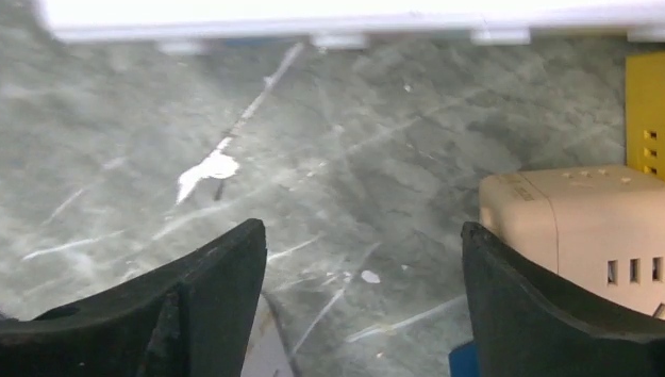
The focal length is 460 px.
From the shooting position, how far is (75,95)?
0.673ft

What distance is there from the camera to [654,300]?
126 mm

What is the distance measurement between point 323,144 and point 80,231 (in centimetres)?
11.9

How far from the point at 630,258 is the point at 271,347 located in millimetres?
141

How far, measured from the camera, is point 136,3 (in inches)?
4.35

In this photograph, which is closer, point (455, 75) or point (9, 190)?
point (455, 75)

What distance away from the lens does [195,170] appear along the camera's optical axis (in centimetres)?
20.4

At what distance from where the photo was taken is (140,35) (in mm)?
115

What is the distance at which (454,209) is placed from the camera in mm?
188

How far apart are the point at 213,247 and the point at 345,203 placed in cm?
8.5

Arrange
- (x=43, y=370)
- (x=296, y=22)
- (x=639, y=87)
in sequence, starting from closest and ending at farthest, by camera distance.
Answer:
(x=43, y=370)
(x=296, y=22)
(x=639, y=87)

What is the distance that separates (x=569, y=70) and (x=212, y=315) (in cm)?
15.2

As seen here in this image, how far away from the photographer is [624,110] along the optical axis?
168mm

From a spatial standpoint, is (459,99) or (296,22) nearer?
(296,22)

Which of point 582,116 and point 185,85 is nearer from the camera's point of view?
point 582,116

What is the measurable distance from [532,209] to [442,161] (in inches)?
2.34

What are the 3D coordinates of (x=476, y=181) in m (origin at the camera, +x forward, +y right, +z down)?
(0.184, 0.059, -0.003)

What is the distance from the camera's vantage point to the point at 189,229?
0.211 meters

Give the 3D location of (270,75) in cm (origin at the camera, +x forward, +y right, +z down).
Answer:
(18.9, -2.4, -4.6)

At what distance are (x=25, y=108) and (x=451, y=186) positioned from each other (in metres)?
0.185

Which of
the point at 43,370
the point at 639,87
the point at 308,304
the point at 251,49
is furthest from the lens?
the point at 308,304

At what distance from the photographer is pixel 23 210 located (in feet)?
0.729

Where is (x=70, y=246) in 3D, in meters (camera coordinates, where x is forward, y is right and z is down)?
(0.223, -0.118, 0.026)
